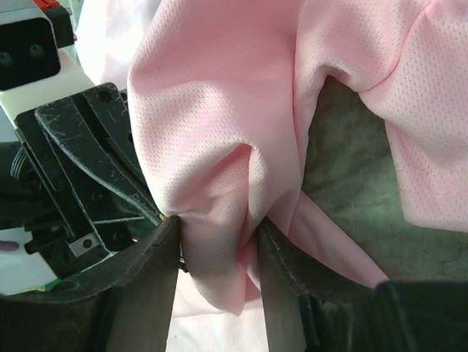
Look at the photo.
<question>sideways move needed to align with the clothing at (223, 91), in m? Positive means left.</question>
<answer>-0.003</answer>
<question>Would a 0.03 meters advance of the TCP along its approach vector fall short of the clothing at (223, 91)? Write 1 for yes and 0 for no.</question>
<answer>0</answer>
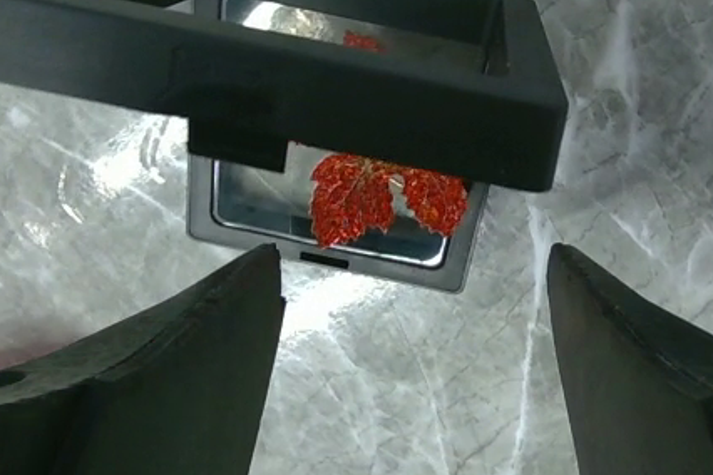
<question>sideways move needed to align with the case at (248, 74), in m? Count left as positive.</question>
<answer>0.014</answer>
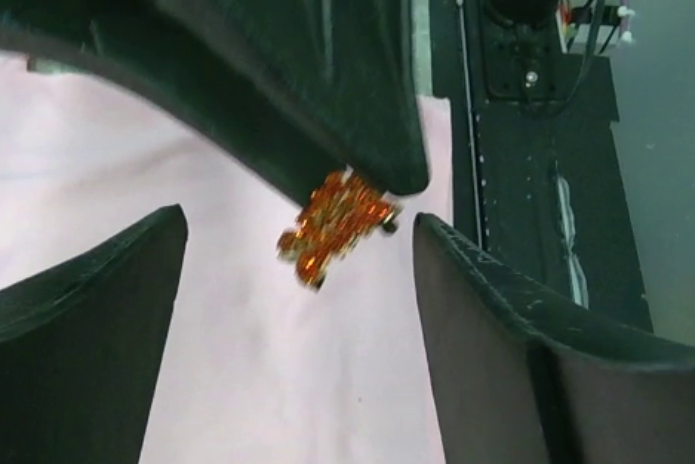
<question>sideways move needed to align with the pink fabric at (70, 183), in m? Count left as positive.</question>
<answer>0.192</answer>
